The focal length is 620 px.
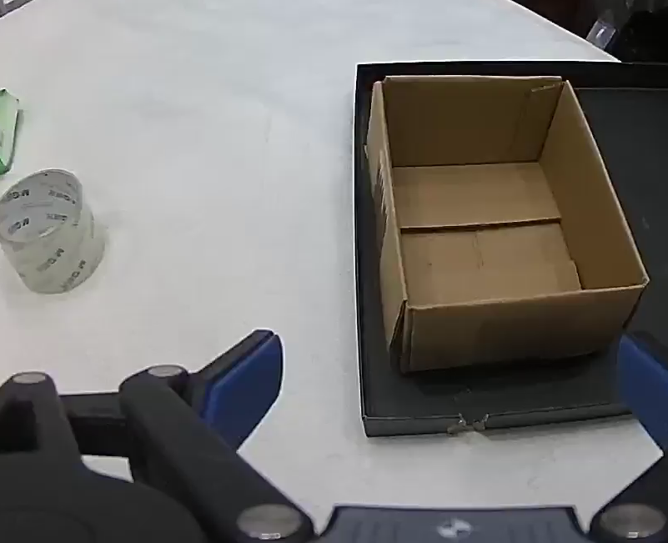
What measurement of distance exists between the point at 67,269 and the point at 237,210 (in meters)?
0.150

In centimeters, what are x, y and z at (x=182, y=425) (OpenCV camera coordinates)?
(-2.2, 2.2, 8.4)

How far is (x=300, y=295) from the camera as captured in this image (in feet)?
1.501

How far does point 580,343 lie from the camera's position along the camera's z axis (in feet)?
1.276

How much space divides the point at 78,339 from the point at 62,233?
0.080 meters

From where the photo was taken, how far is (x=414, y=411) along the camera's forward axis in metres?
0.404

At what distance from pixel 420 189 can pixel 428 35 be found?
0.758ft

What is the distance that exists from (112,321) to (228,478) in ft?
1.351

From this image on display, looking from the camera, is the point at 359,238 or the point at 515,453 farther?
the point at 359,238

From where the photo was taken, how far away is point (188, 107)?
0.586 metres

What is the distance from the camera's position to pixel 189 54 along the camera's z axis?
63.7cm

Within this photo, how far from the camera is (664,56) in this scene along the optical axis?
87.9 cm

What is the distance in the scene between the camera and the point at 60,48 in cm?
66.9

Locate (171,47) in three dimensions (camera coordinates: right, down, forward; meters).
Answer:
(-0.190, -0.242, 0.649)

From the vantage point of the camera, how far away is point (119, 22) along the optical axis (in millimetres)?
689

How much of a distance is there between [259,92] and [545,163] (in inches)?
11.22

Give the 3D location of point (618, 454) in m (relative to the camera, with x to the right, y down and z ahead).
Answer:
(0.184, 0.128, 0.372)

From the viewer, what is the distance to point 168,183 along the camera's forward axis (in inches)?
20.93

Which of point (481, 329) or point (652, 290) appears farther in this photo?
point (652, 290)

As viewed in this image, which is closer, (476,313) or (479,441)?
(476,313)

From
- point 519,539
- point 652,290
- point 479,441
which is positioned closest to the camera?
point 519,539

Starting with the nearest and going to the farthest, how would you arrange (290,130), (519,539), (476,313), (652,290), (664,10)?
(519,539)
(476,313)
(652,290)
(290,130)
(664,10)

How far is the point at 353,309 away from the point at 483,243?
114 mm
